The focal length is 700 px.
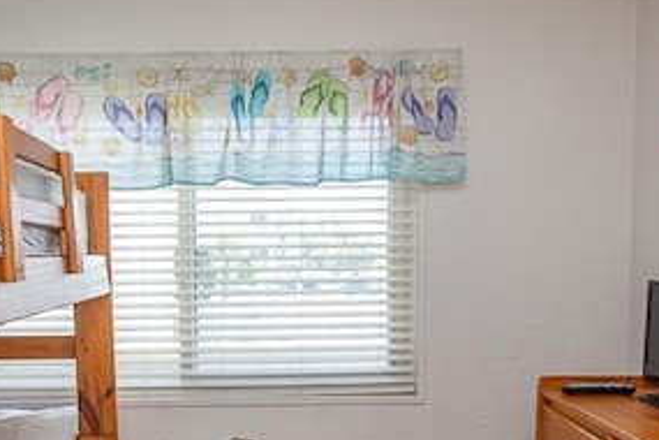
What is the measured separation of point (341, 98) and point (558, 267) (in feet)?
3.44

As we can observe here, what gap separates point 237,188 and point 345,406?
924mm

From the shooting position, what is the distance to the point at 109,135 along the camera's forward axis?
2546mm

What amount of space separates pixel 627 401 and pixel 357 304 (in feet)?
3.30

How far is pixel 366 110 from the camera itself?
8.61ft

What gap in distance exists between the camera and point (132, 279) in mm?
2578

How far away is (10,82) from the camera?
2535mm

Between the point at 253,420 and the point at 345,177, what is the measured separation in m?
0.98

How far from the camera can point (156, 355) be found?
257 centimetres

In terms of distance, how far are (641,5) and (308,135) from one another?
132 centimetres

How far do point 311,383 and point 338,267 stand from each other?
1.49 feet

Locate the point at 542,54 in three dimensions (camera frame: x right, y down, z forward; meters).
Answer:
(0.78, -0.60, 2.76)

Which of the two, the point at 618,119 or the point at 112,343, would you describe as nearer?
the point at 112,343

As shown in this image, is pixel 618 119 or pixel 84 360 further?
pixel 618 119

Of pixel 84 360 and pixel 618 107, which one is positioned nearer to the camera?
pixel 84 360

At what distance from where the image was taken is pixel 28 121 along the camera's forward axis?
252 centimetres

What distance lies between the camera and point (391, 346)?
265cm

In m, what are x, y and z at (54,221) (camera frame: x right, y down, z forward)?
(-0.74, 0.01, 1.83)

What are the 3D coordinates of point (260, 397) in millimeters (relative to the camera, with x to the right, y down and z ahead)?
(-268, 680, 2579)

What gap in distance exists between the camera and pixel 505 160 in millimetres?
2727

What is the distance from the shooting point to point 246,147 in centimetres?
258
